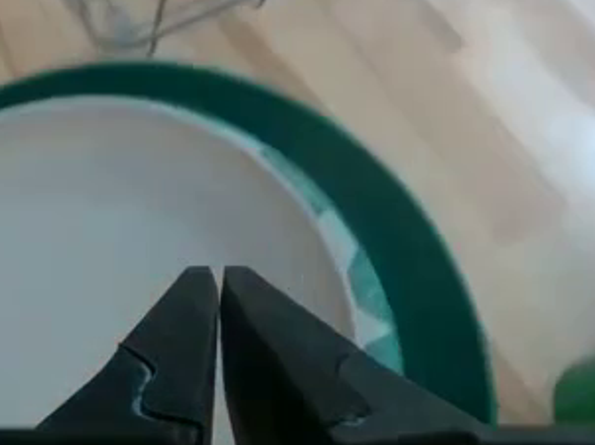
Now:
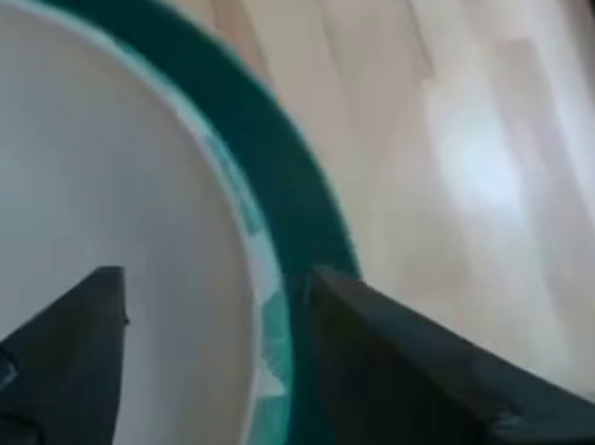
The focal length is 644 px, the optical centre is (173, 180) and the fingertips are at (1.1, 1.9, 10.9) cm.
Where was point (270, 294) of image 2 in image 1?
[351, 256]
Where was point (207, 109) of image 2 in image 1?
[256, 131]
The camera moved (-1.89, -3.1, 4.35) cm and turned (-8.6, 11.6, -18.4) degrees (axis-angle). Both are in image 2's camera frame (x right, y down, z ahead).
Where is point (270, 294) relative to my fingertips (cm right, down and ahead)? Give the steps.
Match in image 1: (351, 256)
Lens distortion: small
Without the rotation = (351, 256) rotated by (8.6, -11.6, 18.4) degrees = (201, 189)
Disparity in y = 189 - 294 = -105 px
Pixels from centre = 189 - 180 = 9 px
Depth = (focal length * move down - pixels from centre * move ahead) / disparity = (644 * (-3.1) - 9 * 4.35) / (-105) = (-1996.4 - 39.15) / (-105) = -2035.55 / (-105) = 19.4 cm
Right of the camera = (x - centre x) * depth / focal length = (270 - 173) * 19.4 / 644 = 2.9 cm
Down from the camera = (y - centre y) * depth / focal length = (294 - 180) * 19.4 / 644 = 3.4 cm
Offset = (right, down, depth) - fingertips = (2.9, 3.4, 19.4) - (1.1, 1.9, 10.9) = (1.8, 1.5, 8.5) cm
Between the fingers? no
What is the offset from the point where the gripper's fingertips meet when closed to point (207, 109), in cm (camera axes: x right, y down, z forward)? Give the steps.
Match in image 1: (256, 131)
Lens distortion: small
Without the rotation = (256, 131) rotated by (8.6, -11.6, 18.4) degrees = (154, 42)
Disparity in y = 42 - 109 = -67 px
Pixels from centre = 42 - 180 = -138 px
Depth = (focal length * move down - pixels from centre * move ahead) / disparity = (644 * (-3.1) - (-138) * 4.35) / (-67) = (-1996.4 - (-600.3)) / (-67) = -1396.1 / (-67) = 20.8 cm
Right of the camera = (x - centre x) * depth / focal length = (207 - 173) * 20.8 / 644 = 1.1 cm
Down from the camera = (y - centre y) * depth / focal length = (109 - 180) * 20.8 / 644 = -2.3 cm
Offset = (right, down, depth) - fingertips = (1.1, -2.3, 20.8) - (1.1, 1.9, 10.9) = (0.0, -4.2, 9.9) cm
Between the fingers? no
